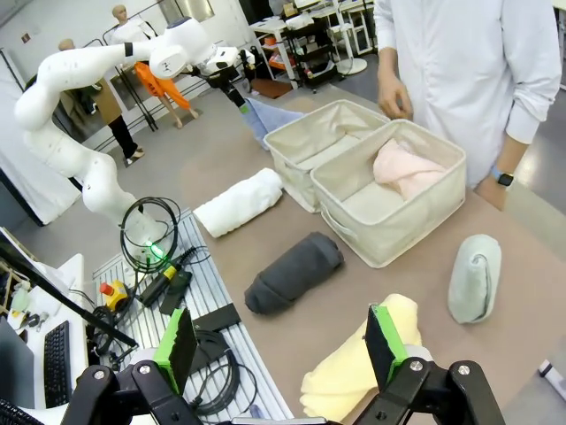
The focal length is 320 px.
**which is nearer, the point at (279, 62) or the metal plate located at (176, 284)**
The metal plate located at (176, 284)

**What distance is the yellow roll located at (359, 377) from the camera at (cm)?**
42.9 centimeters

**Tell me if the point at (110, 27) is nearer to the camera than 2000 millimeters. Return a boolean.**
False

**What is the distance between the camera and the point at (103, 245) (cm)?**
244.7 centimeters

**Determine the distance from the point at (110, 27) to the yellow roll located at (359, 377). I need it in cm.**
427.8 centimeters

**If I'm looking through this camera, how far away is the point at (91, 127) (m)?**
3.355 meters

